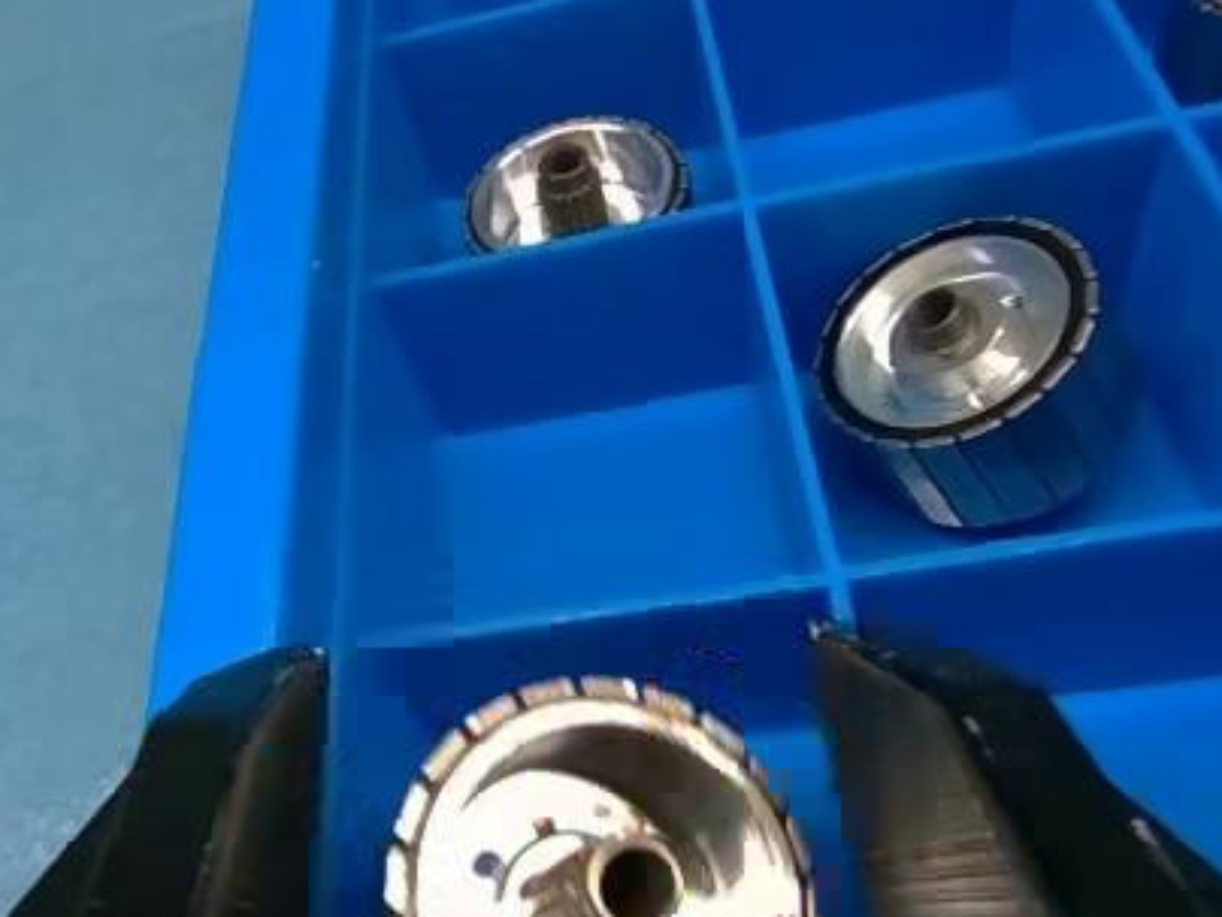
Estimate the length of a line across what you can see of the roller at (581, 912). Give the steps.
Physical span ≈ 3.8 cm
Edge pixels: (388, 912), (815, 912)
Span in pixels = 815 - 388 = 427 px
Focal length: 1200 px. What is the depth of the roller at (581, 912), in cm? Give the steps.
Depth = focal length * physical span / span in pixels = 1200 * 3.8 / 427 = 10.7 cm
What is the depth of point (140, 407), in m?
0.210
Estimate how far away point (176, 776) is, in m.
0.078
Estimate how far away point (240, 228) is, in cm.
15.4
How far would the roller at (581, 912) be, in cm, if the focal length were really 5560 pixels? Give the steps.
Depth = focal length * physical span / span in pixels = 5560 * 3.8 / 427 = 49.5 cm
